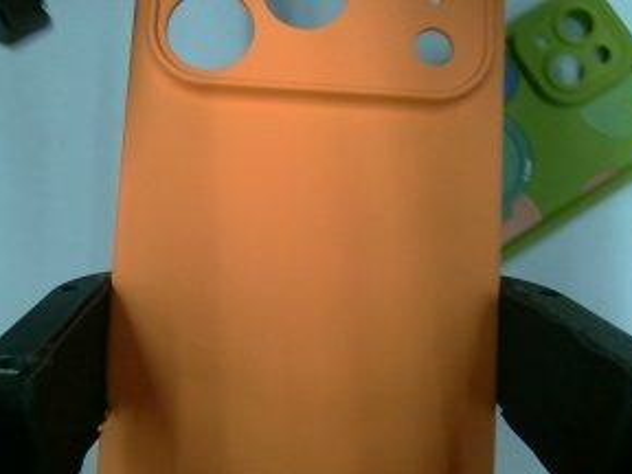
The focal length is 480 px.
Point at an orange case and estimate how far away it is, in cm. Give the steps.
Location: (308, 255)
Edge pixels: (116, 259), (497, 267)
Size in pixels = √((497 − 116)² + (267 − 259)²) = 381 px
True size ≈ 6.5 cm
Distance from the camera = focal length × true size / size in pixels = 480 × 6.5 / 381 = 8.2 cm
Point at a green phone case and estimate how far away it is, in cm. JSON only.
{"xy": [595, 121], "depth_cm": 17.7}
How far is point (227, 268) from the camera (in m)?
0.080
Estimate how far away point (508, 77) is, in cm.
17.9
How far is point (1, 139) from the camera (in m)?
0.191
